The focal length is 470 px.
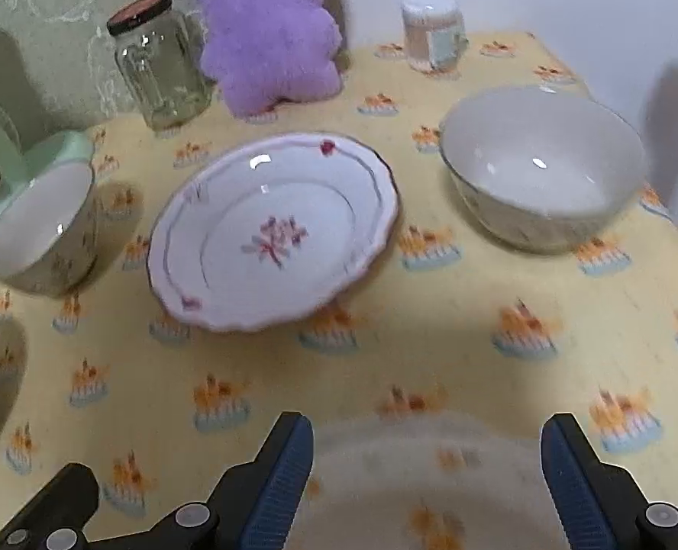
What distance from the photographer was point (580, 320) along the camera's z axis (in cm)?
25.3

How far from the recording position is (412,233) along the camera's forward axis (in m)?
0.320

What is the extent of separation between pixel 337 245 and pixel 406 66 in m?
0.258

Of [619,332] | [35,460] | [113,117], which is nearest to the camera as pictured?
[619,332]

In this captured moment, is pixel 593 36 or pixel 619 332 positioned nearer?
pixel 619 332

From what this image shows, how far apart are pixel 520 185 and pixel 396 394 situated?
0.164 metres

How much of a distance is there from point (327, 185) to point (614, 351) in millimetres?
232

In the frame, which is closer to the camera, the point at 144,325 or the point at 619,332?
the point at 619,332

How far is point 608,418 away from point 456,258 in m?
0.139

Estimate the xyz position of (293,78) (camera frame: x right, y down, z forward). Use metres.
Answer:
(-0.049, -0.186, 0.421)

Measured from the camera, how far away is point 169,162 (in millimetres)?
441

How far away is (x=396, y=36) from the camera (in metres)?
0.507

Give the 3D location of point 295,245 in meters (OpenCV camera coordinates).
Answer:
(-0.031, -0.021, 0.329)

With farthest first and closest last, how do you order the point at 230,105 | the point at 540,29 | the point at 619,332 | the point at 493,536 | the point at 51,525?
the point at 540,29 > the point at 230,105 > the point at 619,332 > the point at 493,536 > the point at 51,525

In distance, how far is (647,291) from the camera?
252 millimetres

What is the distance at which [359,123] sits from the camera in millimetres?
411

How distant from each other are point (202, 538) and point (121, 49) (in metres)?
0.472

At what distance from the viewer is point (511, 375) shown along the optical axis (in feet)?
0.795

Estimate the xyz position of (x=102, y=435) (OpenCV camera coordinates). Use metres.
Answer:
(-0.164, 0.103, 0.277)

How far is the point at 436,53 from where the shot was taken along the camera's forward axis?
1.406 feet

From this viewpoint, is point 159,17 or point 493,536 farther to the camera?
point 159,17

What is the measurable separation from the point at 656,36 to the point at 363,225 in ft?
1.760

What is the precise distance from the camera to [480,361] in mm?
252
